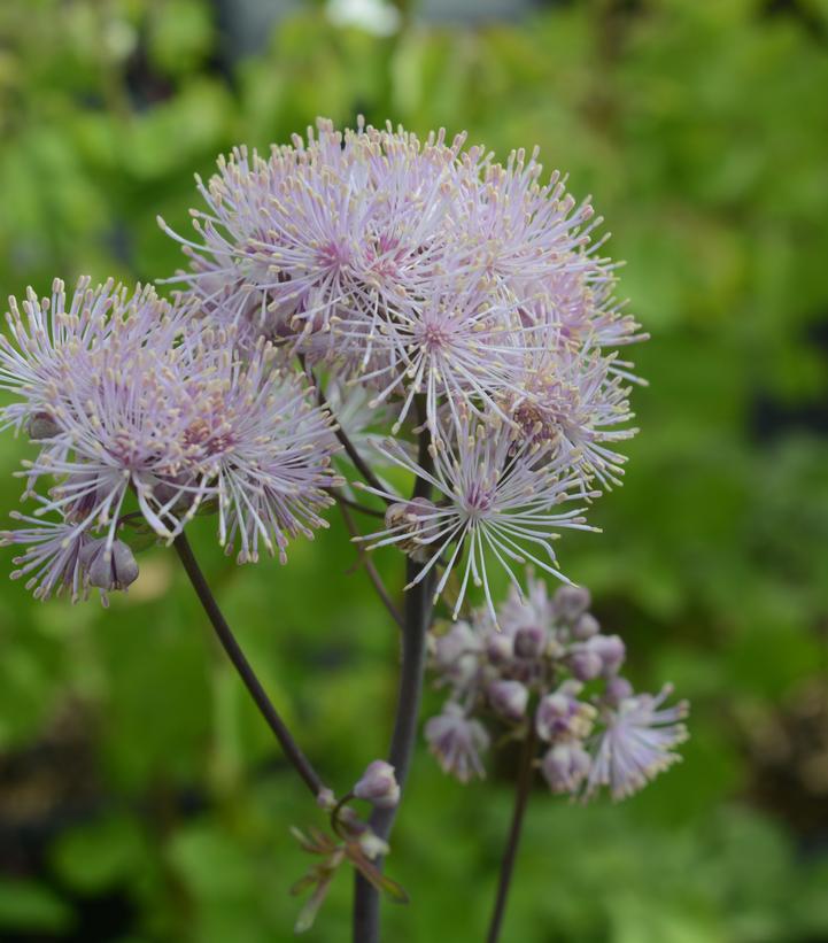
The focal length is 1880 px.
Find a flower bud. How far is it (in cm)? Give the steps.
Pixel: (564, 715)
Edge pixels: (540, 736), (582, 686)
Apparent span = sqrt((582 - 540)^2 + (736 - 686)^2) = 65 px
Physical span: about 1.1 cm
Distance = focal length * physical span / apparent span = 1880 * 1.1 / 65 = 31.8 cm
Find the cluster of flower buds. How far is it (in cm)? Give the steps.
Pixel: (549, 697)
Edge pixels: (432, 644), (678, 755)
Apparent span = sqrt((678 - 432)^2 + (755 - 644)^2) = 270 px
Physical span: about 4.7 cm
Distance = focal length * physical span / apparent span = 1880 * 4.7 / 270 = 32.7 cm
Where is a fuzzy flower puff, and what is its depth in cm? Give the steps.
Pixel: (434, 323)
Edge pixels: (272, 151), (596, 495)
Apparent span = sqrt((596 - 272)^2 + (495 - 151)^2) = 473 px
Physical span: about 7.3 cm
Distance = focal length * physical span / apparent span = 1880 * 7.3 / 473 = 29.0 cm
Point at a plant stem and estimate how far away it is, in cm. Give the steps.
Pixel: (246, 667)
Edge pixels: (175, 539), (317, 794)
Apparent span = sqrt((317 - 175)^2 + (794 - 539)^2) = 292 px
Physical span: about 4.5 cm
Distance = focal length * physical span / apparent span = 1880 * 4.5 / 292 = 29.0 cm
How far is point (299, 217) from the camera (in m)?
0.291
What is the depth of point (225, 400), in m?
0.281
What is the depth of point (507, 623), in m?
0.333
